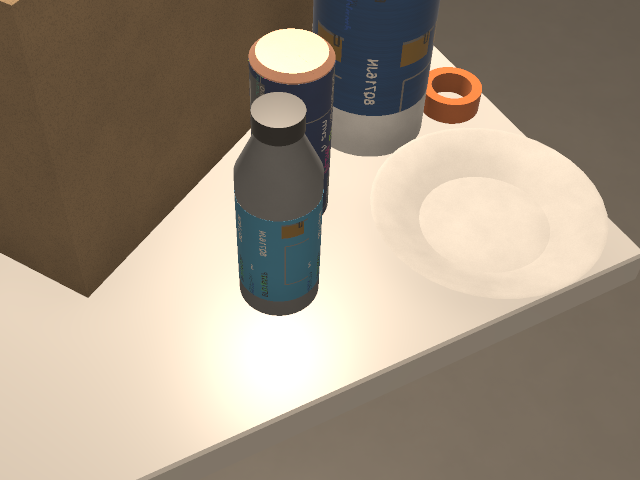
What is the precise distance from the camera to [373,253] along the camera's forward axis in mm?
614

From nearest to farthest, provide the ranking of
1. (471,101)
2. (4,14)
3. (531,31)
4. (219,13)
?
(4,14), (219,13), (471,101), (531,31)

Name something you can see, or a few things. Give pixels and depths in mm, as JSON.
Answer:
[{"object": "bottle", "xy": [278, 208], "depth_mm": 502}]

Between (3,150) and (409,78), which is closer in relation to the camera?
(3,150)

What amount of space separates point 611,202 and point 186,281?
3.641 ft

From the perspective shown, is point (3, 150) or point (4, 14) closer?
point (4, 14)

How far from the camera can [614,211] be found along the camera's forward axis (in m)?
1.516

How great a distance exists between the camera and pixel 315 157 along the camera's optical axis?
1.665ft

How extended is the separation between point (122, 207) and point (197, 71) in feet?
0.336

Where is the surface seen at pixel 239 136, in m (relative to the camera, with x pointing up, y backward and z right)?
(0.079, -0.684, -0.061)

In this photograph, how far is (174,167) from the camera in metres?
0.614

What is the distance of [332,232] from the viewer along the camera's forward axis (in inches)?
24.64

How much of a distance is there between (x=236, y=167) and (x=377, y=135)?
0.181 meters

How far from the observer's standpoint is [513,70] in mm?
1768

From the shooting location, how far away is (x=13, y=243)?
584mm

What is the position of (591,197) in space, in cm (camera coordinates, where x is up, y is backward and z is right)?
(3.0, -63.0, 19.1)

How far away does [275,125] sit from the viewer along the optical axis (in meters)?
0.474

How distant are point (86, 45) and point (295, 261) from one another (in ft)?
0.563
